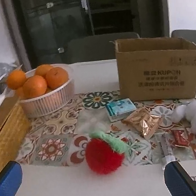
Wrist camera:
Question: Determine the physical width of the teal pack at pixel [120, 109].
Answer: about 7.6 cm

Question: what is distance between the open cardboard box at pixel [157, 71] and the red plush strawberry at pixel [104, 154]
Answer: about 26.7 cm

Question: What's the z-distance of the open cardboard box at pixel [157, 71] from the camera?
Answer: about 42.8 cm

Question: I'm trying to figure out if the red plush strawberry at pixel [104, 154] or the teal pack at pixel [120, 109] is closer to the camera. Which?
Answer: the red plush strawberry

